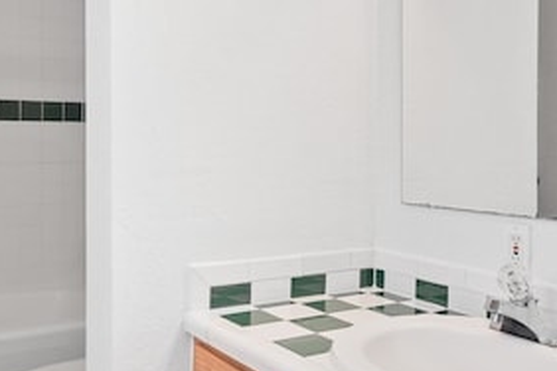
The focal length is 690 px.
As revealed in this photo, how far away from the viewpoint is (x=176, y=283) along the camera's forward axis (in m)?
1.62

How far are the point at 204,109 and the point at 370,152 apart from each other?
52cm

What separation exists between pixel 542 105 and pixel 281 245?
710 millimetres

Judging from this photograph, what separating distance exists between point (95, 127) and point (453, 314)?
921 millimetres

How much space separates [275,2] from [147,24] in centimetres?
35

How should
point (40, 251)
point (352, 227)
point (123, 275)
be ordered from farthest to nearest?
point (40, 251) > point (352, 227) > point (123, 275)

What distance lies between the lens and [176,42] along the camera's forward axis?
1.58 m

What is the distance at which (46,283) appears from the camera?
3822 millimetres

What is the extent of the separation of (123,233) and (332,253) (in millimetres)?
566

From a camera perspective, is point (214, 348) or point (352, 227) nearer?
point (214, 348)

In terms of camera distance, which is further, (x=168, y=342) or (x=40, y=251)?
(x=40, y=251)

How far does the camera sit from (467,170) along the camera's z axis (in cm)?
164

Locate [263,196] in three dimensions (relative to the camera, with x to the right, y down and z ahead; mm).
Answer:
(-36, 24, 1735)

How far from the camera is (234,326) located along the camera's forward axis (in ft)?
4.92

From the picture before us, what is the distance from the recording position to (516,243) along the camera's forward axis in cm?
150

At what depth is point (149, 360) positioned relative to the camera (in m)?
1.61

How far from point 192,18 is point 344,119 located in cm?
51

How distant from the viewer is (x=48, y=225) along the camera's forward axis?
12.5ft

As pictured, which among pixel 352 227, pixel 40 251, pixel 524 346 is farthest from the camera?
pixel 40 251

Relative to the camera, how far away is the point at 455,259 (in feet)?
5.49

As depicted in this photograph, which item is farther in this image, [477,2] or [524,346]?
[477,2]

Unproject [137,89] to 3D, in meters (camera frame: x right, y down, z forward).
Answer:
(-0.32, -0.22, 1.54)

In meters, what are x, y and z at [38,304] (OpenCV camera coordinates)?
(-1.26, 0.62, 3.75)
